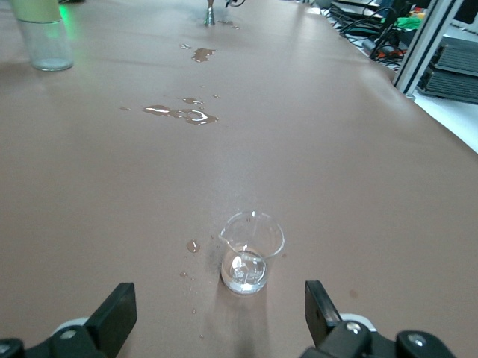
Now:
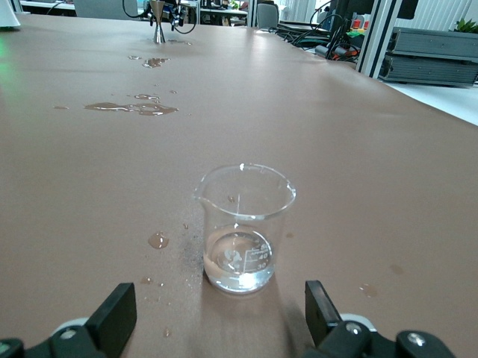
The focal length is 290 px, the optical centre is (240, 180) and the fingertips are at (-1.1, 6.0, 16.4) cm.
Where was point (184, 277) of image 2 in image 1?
[207, 276]
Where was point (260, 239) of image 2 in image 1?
[258, 263]
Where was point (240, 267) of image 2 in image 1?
[242, 279]
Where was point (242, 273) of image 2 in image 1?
[243, 283]
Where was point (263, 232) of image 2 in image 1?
[262, 257]
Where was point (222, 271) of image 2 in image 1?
[231, 278]
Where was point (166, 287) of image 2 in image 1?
[195, 281]
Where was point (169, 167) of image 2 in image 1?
[206, 182]
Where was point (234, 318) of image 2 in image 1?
[234, 308]
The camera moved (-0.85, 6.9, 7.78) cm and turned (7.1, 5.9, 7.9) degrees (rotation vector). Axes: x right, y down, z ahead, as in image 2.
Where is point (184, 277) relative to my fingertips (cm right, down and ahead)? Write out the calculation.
Same point in image 1: (207, 276)
Lens distortion: small
Corrected for the turn = (207, 276) rotated by (-7.1, -5.9, -7.9) degrees = (191, 326)
Parallax in y = 326 - 277 = 49 px
Pixels from centre = 326 - 180 = 146 px
Depth = (focal length · move down - pixels from centre · move ahead) / parallax = (290 · 6.9 - 146 · 7.78) / 49 = (2001 - 1135.88) / 49 = 865.12 / 49 = 17.7 cm
Right of the camera = (x - centre x) · depth / focal length = (184 - 240) · 17.7 / 290 = -3.4 cm
Down from the camera = (y - centre y) · depth / focal length = (277 - 180) · 17.7 / 290 = 5.9 cm
From the fingertips = (right, down, depth) - fingertips = (-3.4, 5.9, 17.7) - (-1.1, 6.0, 16.4) = (-2.3, -0.1, 1.3) cm
Between the fingers? maybe
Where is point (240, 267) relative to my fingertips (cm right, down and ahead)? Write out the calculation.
Same point in image 1: (242, 279)
Lens distortion: small
Corrected for the turn = (242, 279) rotated by (-7.1, -5.9, -7.9) degrees = (228, 322)
Parallax in y = 322 - 267 = 55 px
Pixels from centre = 322 - 180 = 142 px
Depth = (focal length · move down - pixels from centre · move ahead) / parallax = (290 · 6.9 - 142 · 7.78) / 55 = (2001 - 1104.76) / 55 = 896.24 / 55 = 16.3 cm
Right of the camera = (x - centre x) · depth / focal length = (240 - 240) · 16.3 / 290 = 0.0 cm
Down from the camera = (y - centre y) · depth / focal length = (267 - 180) · 16.3 / 290 = 4.9 cm
From the fingertips = (right, down, depth) - fingertips = (0.0, 4.9, 16.3) - (-1.1, 6.0, 16.4) = (1.1, -1.1, -0.1) cm
Between the fingers? yes
